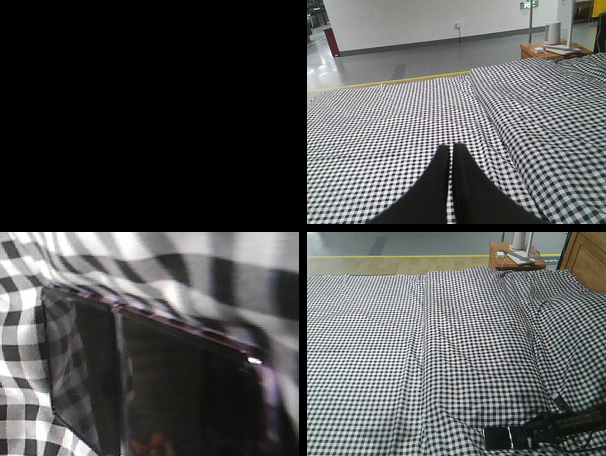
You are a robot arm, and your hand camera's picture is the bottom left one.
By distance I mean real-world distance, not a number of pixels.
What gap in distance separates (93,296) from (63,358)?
48 mm

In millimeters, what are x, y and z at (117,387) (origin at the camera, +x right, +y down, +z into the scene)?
(-12, 17, 187)

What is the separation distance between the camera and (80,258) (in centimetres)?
15.6

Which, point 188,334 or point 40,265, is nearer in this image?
point 188,334

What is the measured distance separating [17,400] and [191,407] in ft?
0.547

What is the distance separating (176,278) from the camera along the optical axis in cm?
11.7

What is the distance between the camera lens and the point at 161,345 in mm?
152

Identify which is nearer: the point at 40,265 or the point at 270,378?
the point at 270,378

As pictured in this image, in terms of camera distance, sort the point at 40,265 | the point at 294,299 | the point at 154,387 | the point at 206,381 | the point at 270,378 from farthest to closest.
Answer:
the point at 40,265
the point at 154,387
the point at 206,381
the point at 270,378
the point at 294,299

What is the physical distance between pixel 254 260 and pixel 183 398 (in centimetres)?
6.4

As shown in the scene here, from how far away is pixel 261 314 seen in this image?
0.312 ft

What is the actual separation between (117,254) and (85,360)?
89 millimetres

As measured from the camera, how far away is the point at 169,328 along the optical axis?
147 millimetres

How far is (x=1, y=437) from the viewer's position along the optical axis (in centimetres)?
27.8

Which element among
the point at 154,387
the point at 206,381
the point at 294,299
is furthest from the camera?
the point at 154,387

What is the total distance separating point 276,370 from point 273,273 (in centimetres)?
2.8

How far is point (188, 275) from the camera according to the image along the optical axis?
111 millimetres

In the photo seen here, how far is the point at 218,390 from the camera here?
0.128m

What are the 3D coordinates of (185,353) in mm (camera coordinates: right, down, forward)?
(11, 3, 140)

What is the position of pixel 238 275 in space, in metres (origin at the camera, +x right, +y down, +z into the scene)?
(0.017, -0.013, 0.095)

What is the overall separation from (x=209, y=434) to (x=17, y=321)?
0.538ft

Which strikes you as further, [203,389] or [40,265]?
[40,265]

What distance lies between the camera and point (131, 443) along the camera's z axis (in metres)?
0.184
